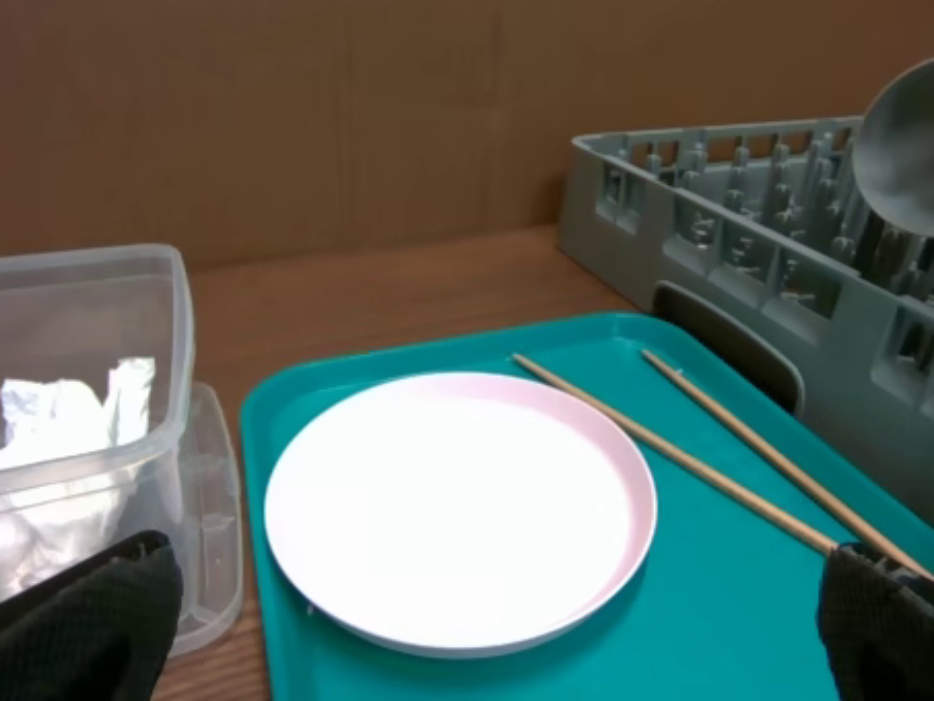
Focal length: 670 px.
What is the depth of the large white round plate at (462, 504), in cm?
31.1
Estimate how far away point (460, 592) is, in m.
0.290
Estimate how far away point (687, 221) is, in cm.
49.9
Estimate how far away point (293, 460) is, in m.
0.336
